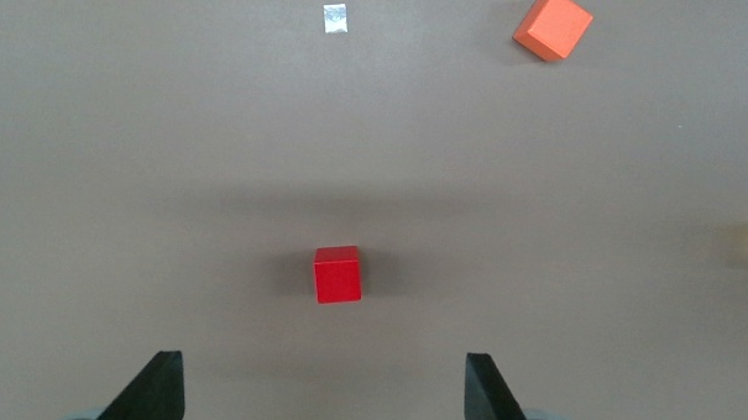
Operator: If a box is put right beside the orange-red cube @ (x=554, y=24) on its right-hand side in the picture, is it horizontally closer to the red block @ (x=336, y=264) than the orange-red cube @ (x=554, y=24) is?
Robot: no
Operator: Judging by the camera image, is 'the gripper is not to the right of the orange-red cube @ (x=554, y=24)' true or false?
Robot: true
